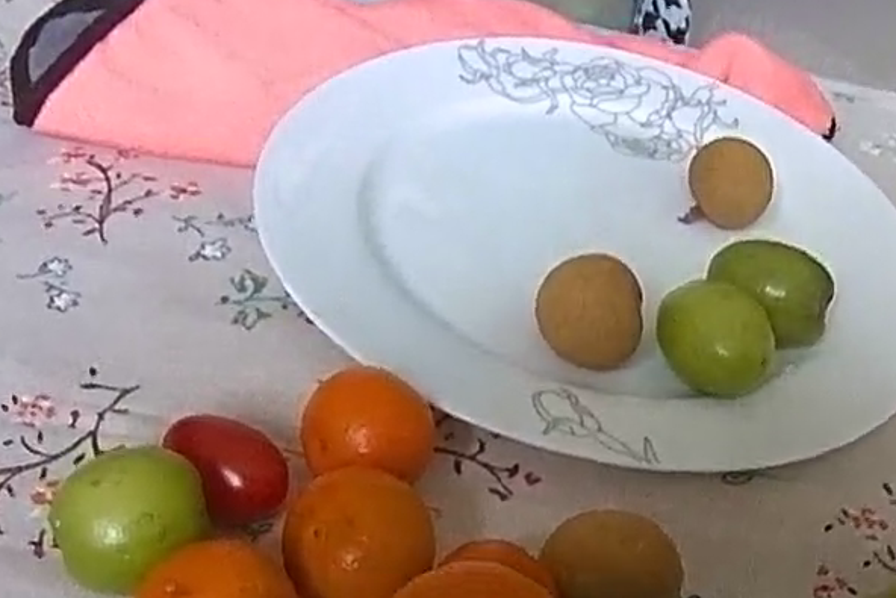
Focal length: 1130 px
Which direction should the green fruit seen at (127, 507) be nudged, right or left, to bring it sideways toward the brown fruit seen at (591, 302) in the picture? Answer: right
With x increasing rightward in the image, would sorting the list [the brown fruit seen at (591, 302), the red tomato seen at (245, 473)] by descending x leave it unchanged? Answer: yes
